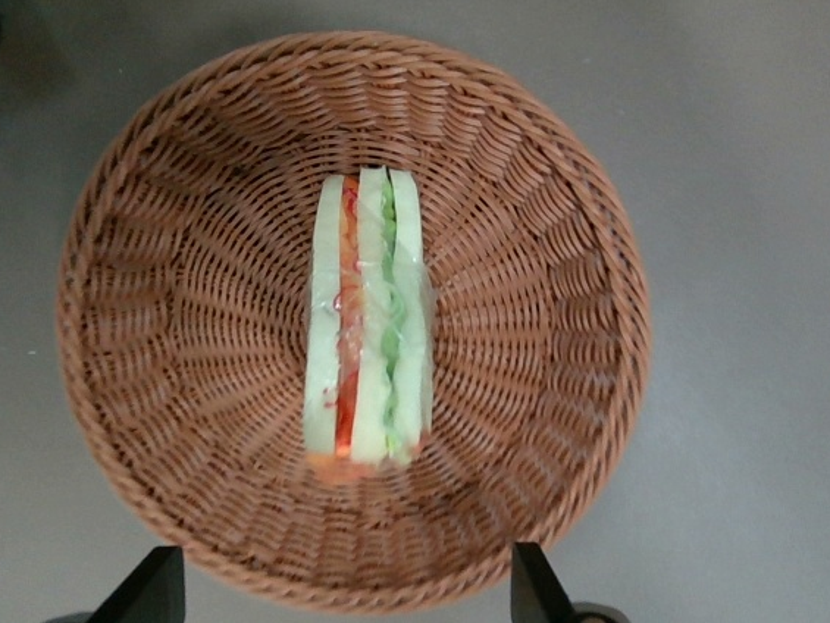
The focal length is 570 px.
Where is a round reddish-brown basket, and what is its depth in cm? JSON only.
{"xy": [182, 299], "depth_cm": 31.9}
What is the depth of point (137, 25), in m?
0.306
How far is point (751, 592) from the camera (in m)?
0.359
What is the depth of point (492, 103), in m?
0.258
